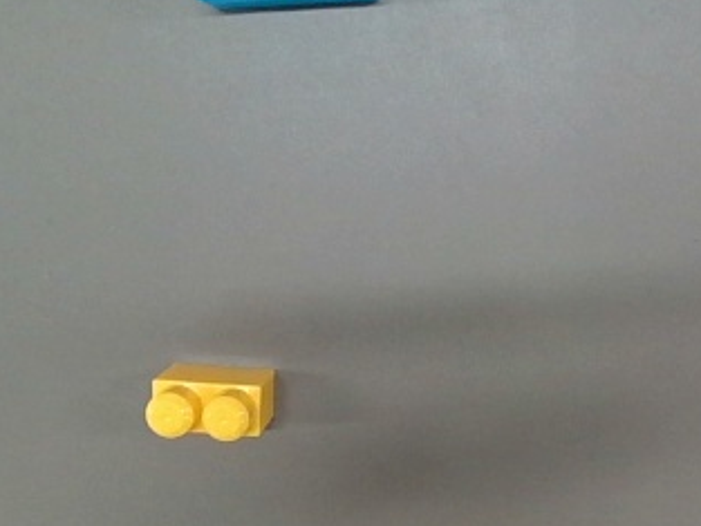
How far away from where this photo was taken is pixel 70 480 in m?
0.578

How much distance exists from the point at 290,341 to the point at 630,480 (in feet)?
0.764

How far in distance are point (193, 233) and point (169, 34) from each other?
0.115 meters

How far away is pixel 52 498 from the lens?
0.581 m

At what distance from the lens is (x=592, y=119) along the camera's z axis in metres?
0.504

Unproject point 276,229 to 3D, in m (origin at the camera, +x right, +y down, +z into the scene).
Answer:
(-0.042, -0.020, 0.538)

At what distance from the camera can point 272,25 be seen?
522 mm

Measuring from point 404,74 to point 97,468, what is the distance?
311mm

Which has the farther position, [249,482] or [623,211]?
[249,482]

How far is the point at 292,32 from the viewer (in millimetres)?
520

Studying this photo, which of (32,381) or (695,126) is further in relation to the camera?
(32,381)

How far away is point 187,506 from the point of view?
0.570 metres

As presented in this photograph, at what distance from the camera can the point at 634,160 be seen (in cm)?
50.3

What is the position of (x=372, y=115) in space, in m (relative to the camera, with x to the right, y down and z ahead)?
(0.015, -0.087, 0.521)

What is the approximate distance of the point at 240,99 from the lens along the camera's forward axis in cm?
53.0

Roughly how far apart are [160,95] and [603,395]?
32.1cm

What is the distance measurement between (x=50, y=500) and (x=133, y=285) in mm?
151

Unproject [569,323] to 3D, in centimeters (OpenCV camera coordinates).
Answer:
(13.5, 3.7, 52.2)

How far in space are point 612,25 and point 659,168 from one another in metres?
0.088

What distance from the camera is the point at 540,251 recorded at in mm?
519

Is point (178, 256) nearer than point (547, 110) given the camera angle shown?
No
